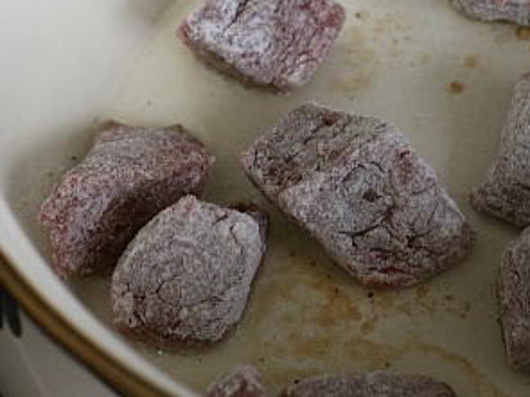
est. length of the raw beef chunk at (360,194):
44 mm.
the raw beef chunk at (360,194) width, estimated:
27 mm.
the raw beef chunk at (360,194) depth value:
489 mm.
